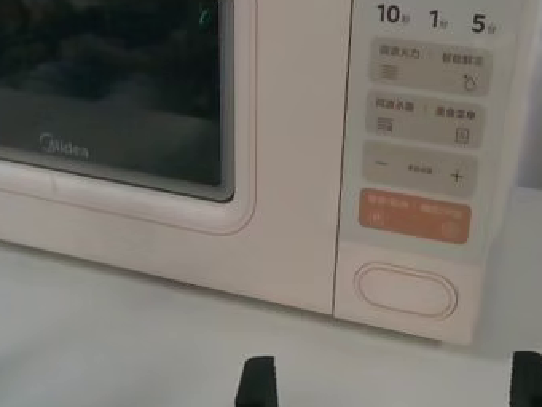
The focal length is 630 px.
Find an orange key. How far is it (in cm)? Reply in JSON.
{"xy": [413, 217], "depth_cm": 32.7}
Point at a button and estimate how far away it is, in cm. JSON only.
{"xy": [408, 289], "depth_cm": 34.4}
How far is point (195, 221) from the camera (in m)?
0.37
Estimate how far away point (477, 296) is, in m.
0.34
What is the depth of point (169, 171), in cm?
36.6
